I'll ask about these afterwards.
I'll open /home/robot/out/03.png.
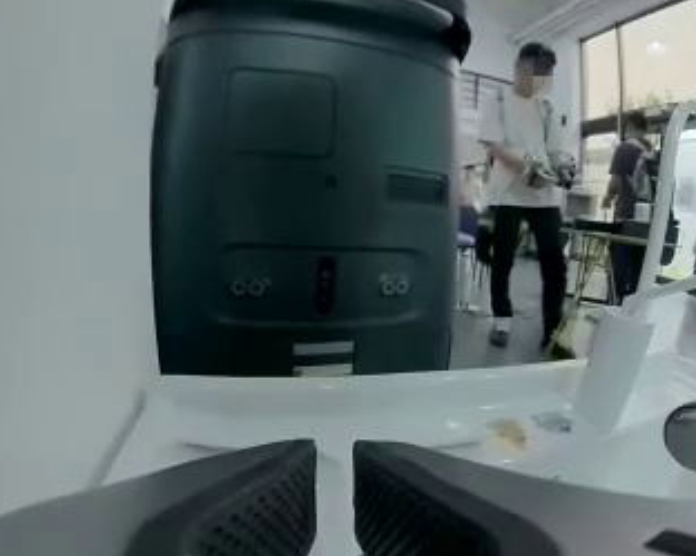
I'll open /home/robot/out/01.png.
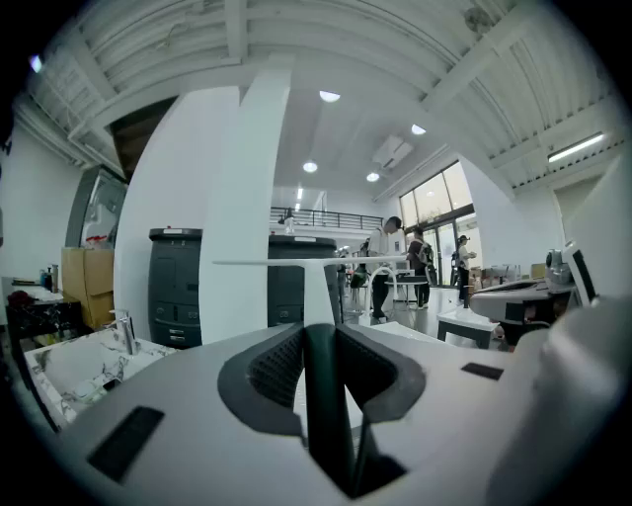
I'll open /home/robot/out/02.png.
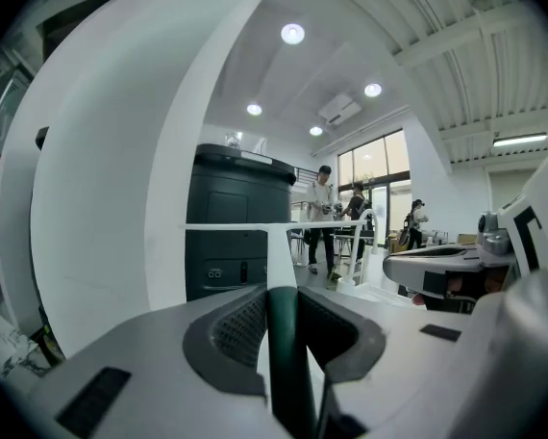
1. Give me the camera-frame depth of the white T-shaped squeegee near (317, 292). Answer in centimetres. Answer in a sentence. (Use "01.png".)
The depth is 12.4 cm.
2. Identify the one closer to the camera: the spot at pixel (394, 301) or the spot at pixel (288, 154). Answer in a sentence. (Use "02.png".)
I'd say the spot at pixel (394, 301).
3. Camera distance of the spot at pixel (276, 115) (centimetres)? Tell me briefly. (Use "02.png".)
Roughly 481.7 cm from the viewpoint.
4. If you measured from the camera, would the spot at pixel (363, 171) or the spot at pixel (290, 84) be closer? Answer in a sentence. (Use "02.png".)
The spot at pixel (290, 84) is the nearer one.
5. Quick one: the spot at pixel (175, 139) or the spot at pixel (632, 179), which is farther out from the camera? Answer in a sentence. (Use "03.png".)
It would be the spot at pixel (632, 179).
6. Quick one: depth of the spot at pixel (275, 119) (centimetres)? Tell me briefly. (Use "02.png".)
Roughly 512.9 cm from the viewpoint.
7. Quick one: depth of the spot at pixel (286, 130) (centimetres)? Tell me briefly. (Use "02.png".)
Approximately 552.1 cm.
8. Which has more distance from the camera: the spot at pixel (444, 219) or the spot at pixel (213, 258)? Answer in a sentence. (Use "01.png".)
The spot at pixel (444, 219) is further away.
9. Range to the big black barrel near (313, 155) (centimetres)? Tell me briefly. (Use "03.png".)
Depth: 45.8 cm.
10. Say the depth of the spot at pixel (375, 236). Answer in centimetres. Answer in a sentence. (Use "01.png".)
I'd estimate 204.5 cm.
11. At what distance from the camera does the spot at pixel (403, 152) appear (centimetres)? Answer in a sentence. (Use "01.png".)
That's 423.9 cm.
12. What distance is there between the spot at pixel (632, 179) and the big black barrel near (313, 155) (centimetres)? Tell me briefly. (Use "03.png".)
roughly 259.3 cm
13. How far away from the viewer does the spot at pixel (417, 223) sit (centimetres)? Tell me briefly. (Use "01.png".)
About 537.4 cm from the camera.
